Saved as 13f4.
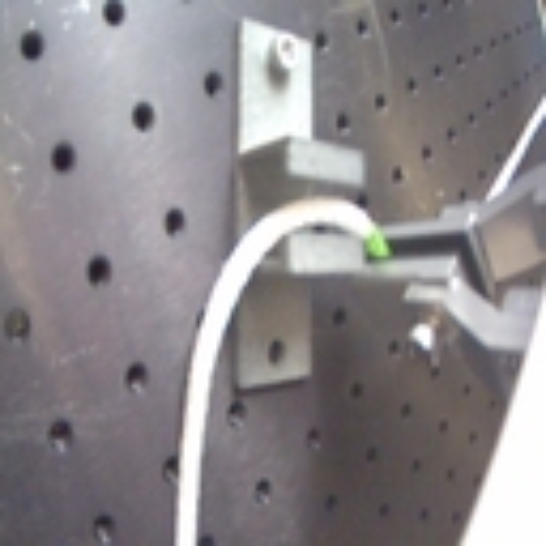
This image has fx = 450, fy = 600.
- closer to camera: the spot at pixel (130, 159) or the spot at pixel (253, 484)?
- The spot at pixel (130, 159).
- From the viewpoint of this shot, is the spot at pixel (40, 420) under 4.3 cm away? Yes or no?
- No.
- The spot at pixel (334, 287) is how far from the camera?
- 16.5 cm.
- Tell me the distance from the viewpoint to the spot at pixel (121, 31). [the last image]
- 11.5 cm.
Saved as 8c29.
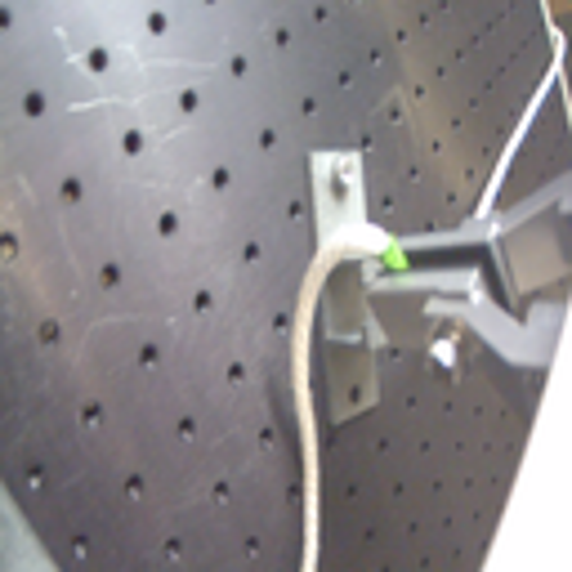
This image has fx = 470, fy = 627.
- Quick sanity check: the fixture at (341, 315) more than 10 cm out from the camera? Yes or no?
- Yes.
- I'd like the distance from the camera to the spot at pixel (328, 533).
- 20.7 cm.
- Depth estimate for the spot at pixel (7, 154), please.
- 12.7 cm.
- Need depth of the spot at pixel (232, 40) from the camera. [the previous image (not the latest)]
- 13.7 cm.
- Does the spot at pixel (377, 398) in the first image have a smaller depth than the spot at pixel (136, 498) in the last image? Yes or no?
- No.
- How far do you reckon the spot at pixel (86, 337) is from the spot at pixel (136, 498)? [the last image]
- 4.7 cm.
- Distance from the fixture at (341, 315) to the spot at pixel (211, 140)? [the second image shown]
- 7.7 cm.
